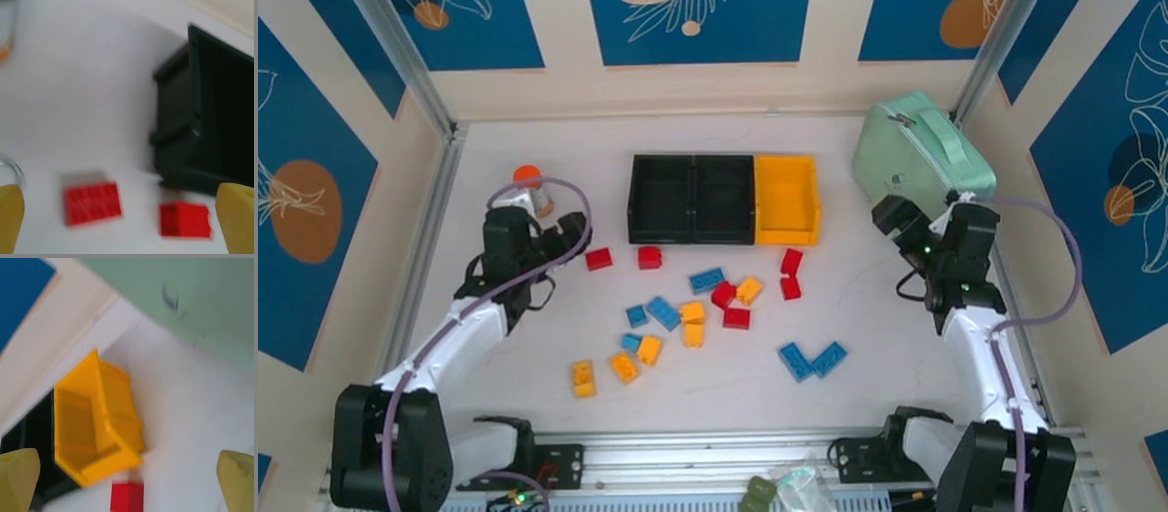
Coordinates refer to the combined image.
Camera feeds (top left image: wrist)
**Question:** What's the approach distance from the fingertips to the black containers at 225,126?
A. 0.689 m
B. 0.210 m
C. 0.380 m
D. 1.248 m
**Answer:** B. 0.210 m

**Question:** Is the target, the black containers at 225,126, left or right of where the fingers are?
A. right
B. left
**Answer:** A. right

